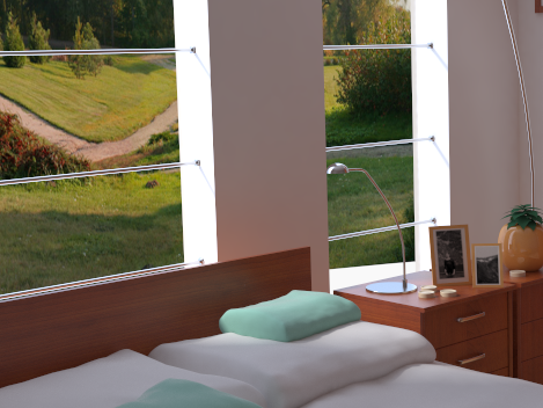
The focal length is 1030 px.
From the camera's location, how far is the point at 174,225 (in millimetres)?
5649

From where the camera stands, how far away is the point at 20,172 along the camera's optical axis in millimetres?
5166

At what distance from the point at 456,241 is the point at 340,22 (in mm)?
2854

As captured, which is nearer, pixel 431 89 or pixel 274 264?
pixel 274 264

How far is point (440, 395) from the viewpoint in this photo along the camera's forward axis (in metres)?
2.62

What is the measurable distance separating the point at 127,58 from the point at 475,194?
210 cm

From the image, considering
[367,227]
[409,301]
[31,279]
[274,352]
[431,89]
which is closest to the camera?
[274,352]

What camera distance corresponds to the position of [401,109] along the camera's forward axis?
610 centimetres

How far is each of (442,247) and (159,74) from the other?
262cm

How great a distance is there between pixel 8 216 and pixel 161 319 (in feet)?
7.94

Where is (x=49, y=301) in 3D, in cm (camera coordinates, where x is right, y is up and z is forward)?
(-59, -26, 272)

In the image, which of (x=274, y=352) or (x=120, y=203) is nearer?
(x=274, y=352)

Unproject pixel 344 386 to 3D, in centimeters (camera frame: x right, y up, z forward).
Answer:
(19, -47, 266)

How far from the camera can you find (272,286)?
324 centimetres

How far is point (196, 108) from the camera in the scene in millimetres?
3412

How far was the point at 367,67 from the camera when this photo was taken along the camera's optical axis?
237 inches

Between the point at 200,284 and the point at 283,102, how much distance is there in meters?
0.81

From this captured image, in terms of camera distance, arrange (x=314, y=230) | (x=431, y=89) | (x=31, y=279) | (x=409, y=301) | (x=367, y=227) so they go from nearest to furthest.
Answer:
(x=409, y=301), (x=314, y=230), (x=431, y=89), (x=31, y=279), (x=367, y=227)

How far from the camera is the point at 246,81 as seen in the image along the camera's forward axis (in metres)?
3.44

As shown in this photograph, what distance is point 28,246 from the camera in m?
5.23

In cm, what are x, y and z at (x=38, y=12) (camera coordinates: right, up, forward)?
(-118, 97, 515)

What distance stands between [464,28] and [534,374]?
57.7 inches

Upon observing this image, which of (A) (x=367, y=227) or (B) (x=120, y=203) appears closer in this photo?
(B) (x=120, y=203)
